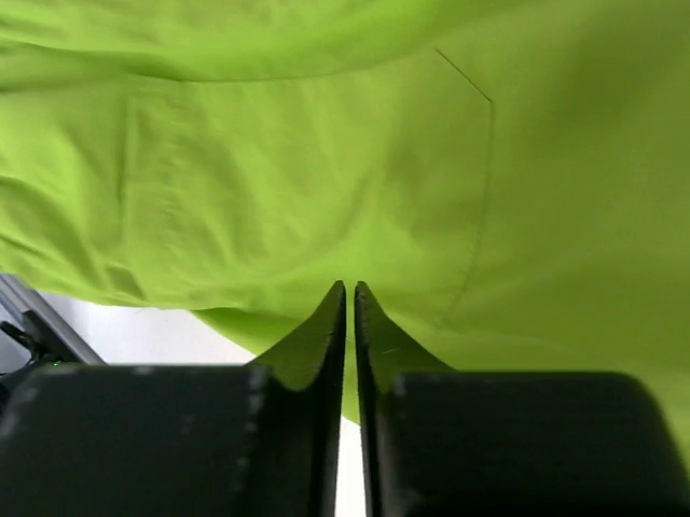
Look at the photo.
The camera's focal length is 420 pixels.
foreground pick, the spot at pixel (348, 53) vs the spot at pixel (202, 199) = The spot at pixel (348, 53)
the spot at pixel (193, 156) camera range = 0.249 m
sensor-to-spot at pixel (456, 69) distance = 0.167 m
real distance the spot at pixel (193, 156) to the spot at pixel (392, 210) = 0.132 m
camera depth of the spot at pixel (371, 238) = 0.202 m
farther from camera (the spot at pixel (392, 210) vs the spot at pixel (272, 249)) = The spot at pixel (272, 249)
